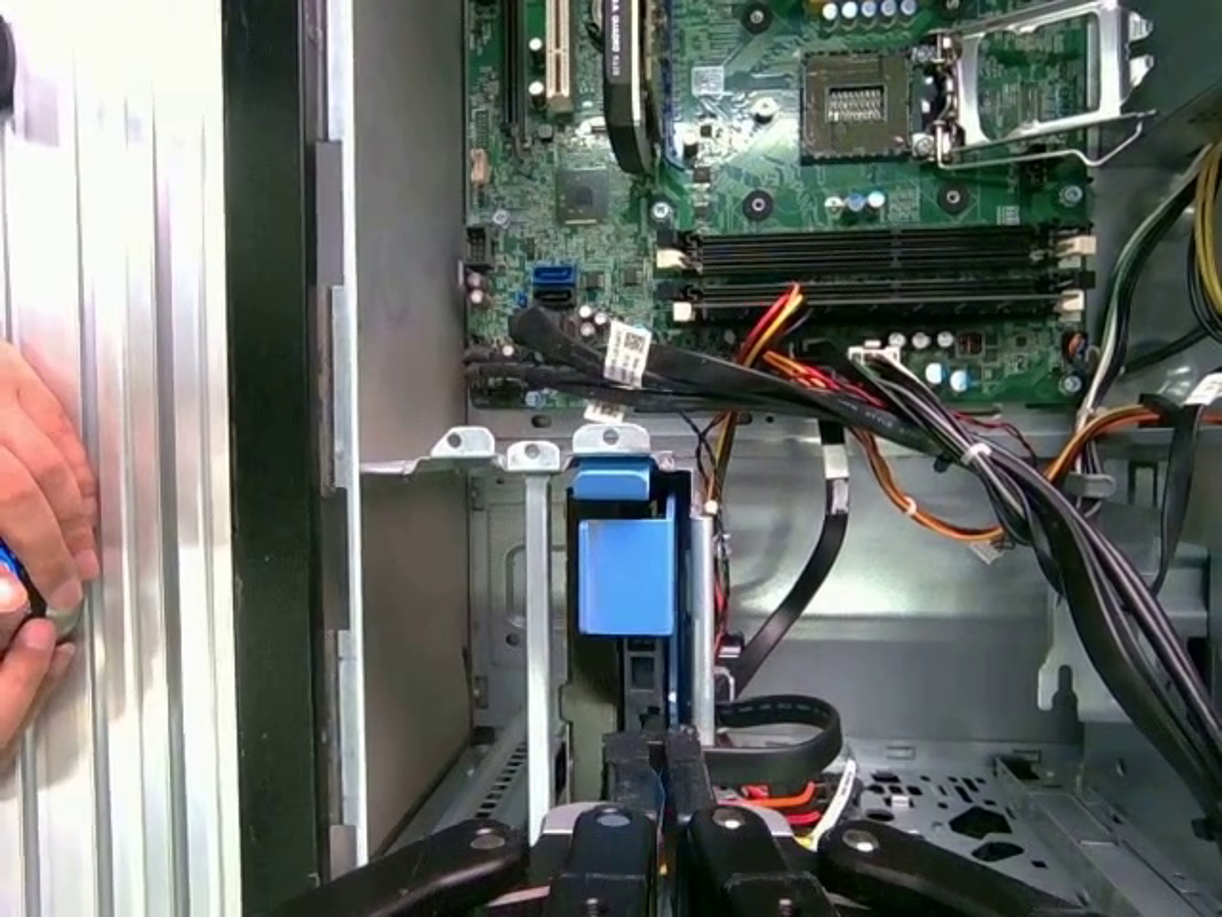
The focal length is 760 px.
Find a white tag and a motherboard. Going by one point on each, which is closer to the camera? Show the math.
White tag: pixel (631, 342), depth ≈ 23.3 cm
Motherboard: pixel (684, 161), depth ≈ 30.3 cm
Comparison: 23.3 < 30.3
Answer: white tag
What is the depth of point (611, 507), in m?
0.174
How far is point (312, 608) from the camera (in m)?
0.164
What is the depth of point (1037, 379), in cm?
29.1
